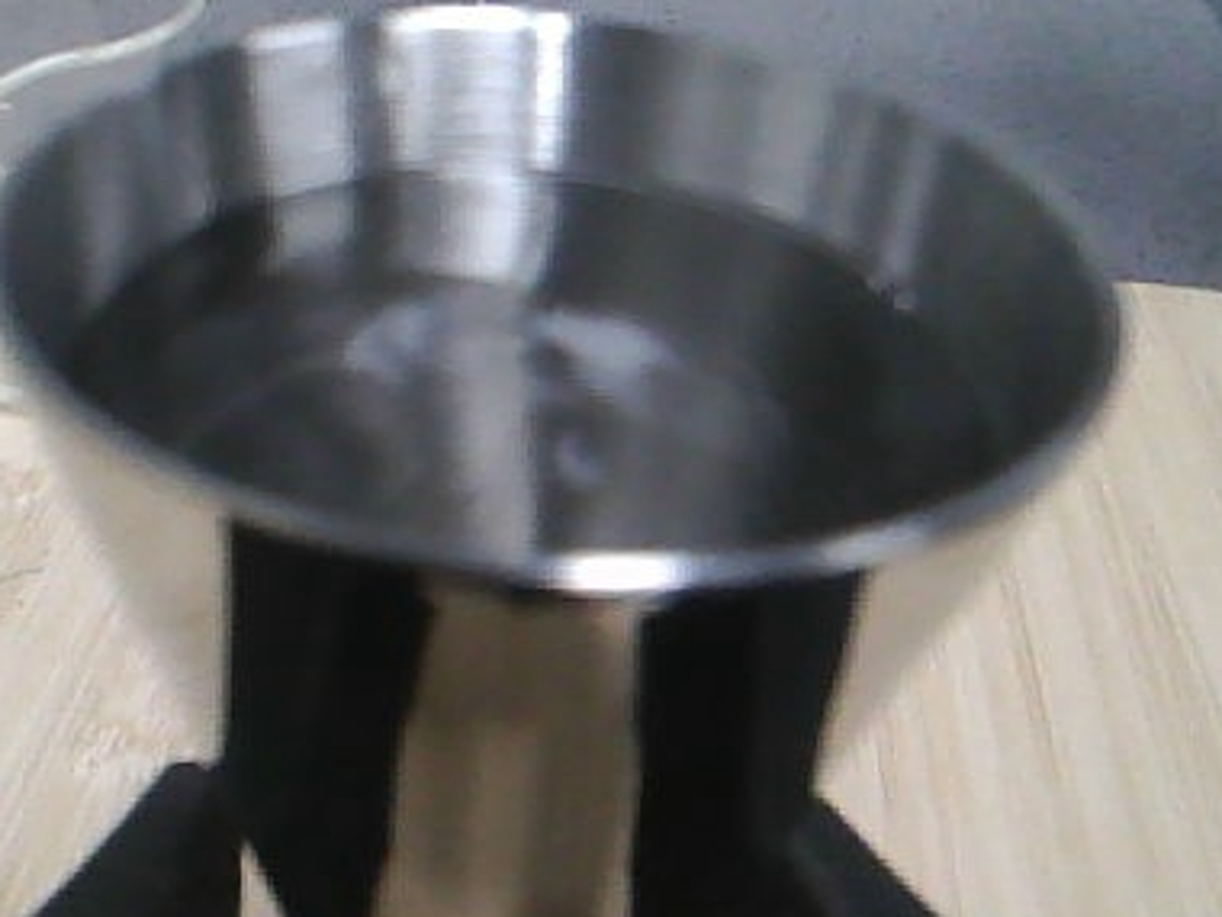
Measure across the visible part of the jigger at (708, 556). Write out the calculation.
Real size ≈ 4.6 cm
Edges: (224, 713), (1078, 437)
Size in the image = sqrt((1078 - 224)^2 + (713 - 437)^2) = 897 px
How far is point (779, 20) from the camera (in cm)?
47.3
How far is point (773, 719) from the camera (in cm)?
7.3
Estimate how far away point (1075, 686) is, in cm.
21.4
